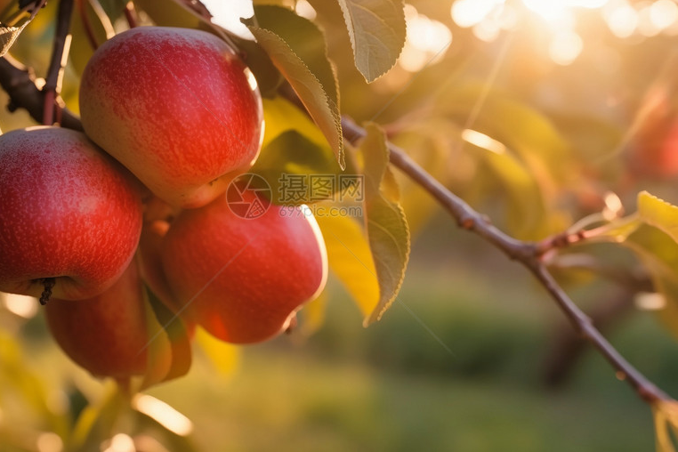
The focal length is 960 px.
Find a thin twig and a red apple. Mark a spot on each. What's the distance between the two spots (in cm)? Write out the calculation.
Thin twig: pixel (518, 255), depth ≈ 46.7 cm
Red apple: pixel (52, 212), depth ≈ 36.2 cm
Gap in the image plane ≈ 20.2 cm
Depth gap = 46.7 - 36.2 = 10.5 cm
Straight-line distance = √(gap in the image plane² + depth gap²) = √(20.2² + 10.5²) = 22.8 cm
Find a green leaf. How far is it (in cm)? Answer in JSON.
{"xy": [384, 219], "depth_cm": 39.4}
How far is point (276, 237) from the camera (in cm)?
43.0
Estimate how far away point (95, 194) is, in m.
0.371
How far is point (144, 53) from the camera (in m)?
0.376
